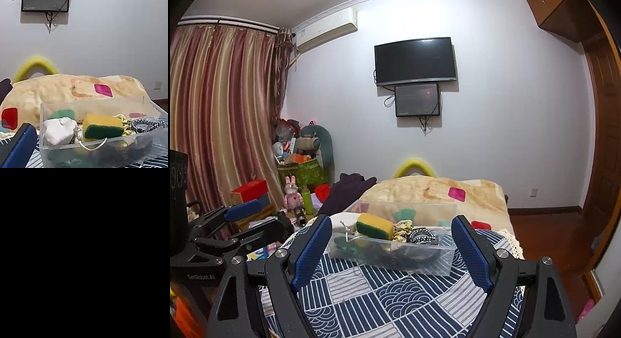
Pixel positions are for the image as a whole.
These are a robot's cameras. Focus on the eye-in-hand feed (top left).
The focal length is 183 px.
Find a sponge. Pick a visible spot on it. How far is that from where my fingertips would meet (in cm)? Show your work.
Where the fingertips would meet: at (106, 122), depth ≈ 13.1 cm
Sponge: at (103, 125), depth ≈ 28.0 cm
Forward = object depth − fingertip depth = 28.0 − 13.1 = 14.9 cm
Right of the fingertips ≈ -0.5 cm
Down from the fingertips ≈ 4.4 cm
Straight-line distance = √(forward² + right² + down²) = √(14.9² + (-0.5)² + 4.4²) = 15.5 cm
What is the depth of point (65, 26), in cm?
151.0
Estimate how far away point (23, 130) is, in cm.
10.2
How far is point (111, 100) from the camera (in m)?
0.434
